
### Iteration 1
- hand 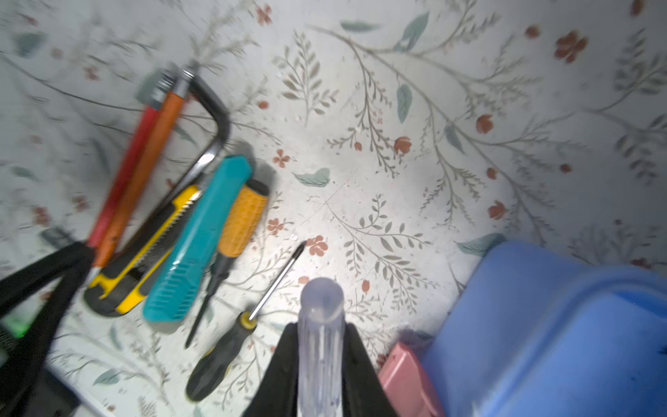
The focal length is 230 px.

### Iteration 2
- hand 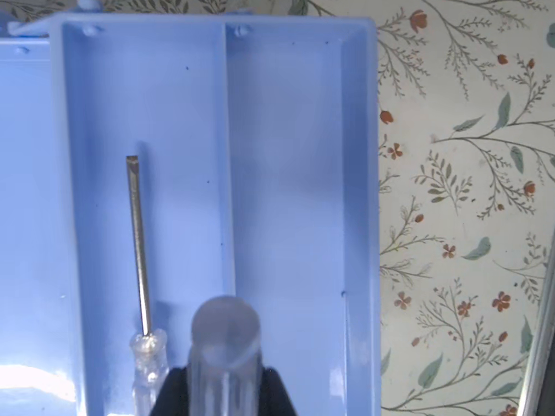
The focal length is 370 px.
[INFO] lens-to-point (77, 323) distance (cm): 13.3
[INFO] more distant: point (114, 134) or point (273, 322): point (273, 322)
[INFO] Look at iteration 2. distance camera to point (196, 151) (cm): 15.5
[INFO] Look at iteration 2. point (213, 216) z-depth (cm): 16.0
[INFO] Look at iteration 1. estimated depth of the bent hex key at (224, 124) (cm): 17.6
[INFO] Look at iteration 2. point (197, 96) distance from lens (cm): 15.2
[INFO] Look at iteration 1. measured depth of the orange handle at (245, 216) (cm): 16.6
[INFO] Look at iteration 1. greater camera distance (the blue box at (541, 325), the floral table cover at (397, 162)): floral table cover
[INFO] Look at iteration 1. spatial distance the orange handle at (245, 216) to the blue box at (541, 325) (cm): 17.0
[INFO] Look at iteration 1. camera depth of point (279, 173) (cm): 18.0
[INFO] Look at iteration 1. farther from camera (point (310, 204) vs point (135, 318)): point (135, 318)
